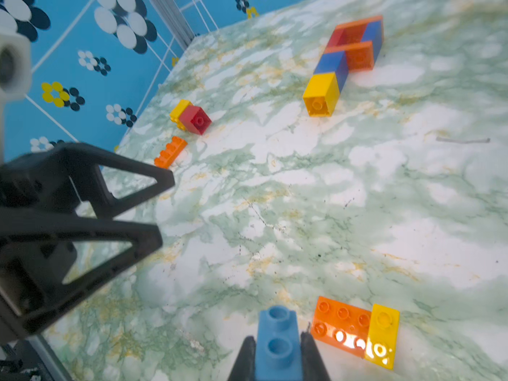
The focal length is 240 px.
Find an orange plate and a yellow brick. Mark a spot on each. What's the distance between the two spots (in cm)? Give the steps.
Orange plate: pixel (342, 320), depth ≈ 19.3 cm
Yellow brick: pixel (320, 96), depth ≈ 29.7 cm
Difference in the image plane ≈ 21.3 cm
Depth difference = 29.7 − 19.3 = 10.4 cm
Total distance = √(difference in the image plane² + depth difference²) = √(21.3² + 10.4²) = 23.7 cm
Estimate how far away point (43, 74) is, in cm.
49.2
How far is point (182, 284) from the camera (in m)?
0.290
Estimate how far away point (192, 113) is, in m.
0.419
